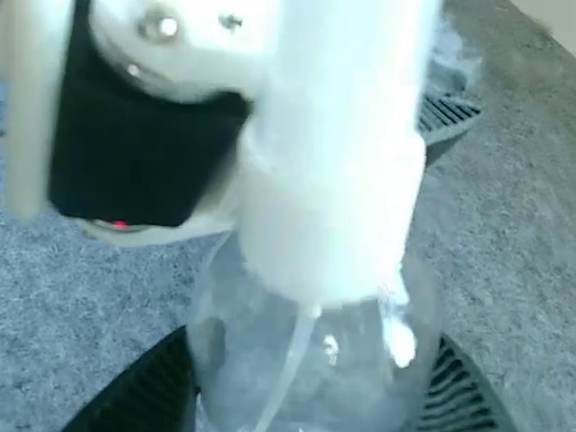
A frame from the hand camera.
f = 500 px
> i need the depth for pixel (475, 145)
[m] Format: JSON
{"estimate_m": 0.332}
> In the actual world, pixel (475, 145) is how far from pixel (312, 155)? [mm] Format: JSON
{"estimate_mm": 284}
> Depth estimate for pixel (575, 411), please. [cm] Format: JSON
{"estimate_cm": 23.6}
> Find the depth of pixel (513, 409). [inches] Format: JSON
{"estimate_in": 9.0}
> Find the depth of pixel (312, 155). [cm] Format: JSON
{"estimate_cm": 7.7}
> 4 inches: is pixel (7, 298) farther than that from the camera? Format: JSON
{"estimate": true}
